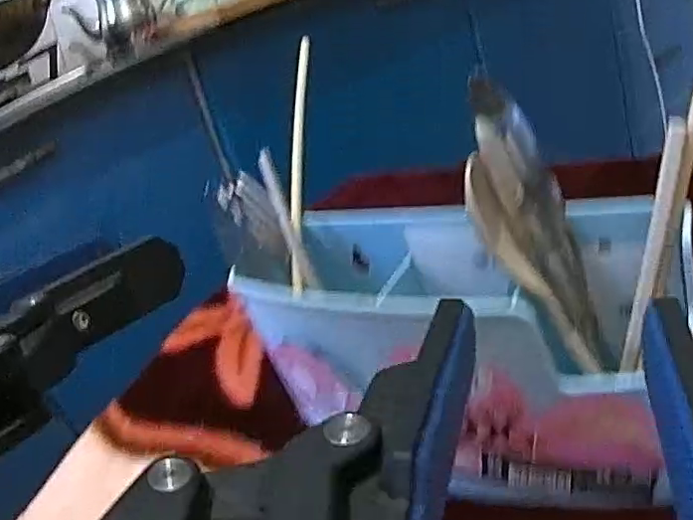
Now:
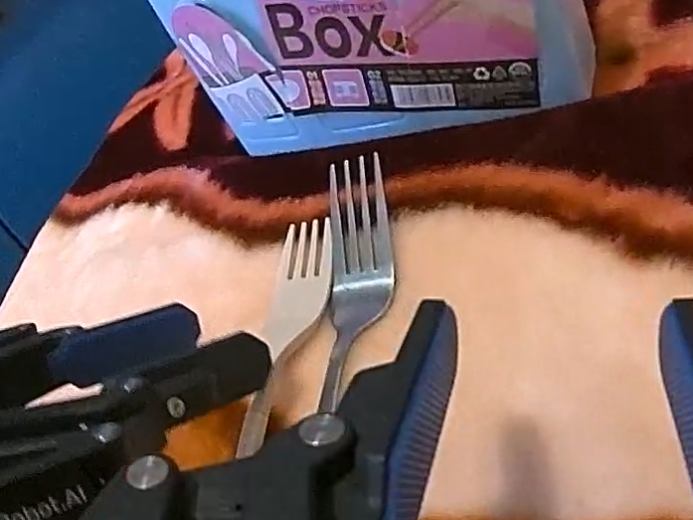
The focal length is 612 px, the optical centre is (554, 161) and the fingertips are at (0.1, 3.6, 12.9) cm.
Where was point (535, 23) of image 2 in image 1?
[663, 451]
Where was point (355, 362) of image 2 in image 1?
out of view
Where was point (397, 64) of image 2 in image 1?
[521, 459]
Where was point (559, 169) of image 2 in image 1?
out of view
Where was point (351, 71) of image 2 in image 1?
[471, 450]
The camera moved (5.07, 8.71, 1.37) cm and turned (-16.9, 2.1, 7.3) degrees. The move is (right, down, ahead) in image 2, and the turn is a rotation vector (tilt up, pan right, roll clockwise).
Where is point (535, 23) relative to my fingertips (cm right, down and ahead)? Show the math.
In image 1: (663, 451)
Lens distortion: too large to triangulate
Estimated depth ≈ 21.9 cm
Right of the camera = (x - centre x) · depth / focal length = (535 - 554) · 21.9 / 612 = -0.7 cm
Down from the camera = (y - centre y) · depth / focal length = (23 - 161) · 21.9 / 612 = -4.9 cm
Offset = (right, down, depth) - fingertips = (-0.7, -4.9, 21.9) - (0.1, 3.6, 12.9) = (-0.8, -8.5, 9.0) cm
Would the fingertips close on that exact spot? no
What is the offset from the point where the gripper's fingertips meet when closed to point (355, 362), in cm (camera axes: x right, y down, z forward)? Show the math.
In image 1: out of view, so can't triangulate
Estimated depth ≈ 17.3 cm
Right of the camera ≈ -6.1 cm
Down from the camera ≈ 6.1 cm
Offset = (right, down, depth) - fingertips = (-6.1, 6.1, 17.3) - (0.1, 3.6, 12.9) = (-6.2, 2.5, 4.4) cm
Would the fingertips close on that exact spot? no
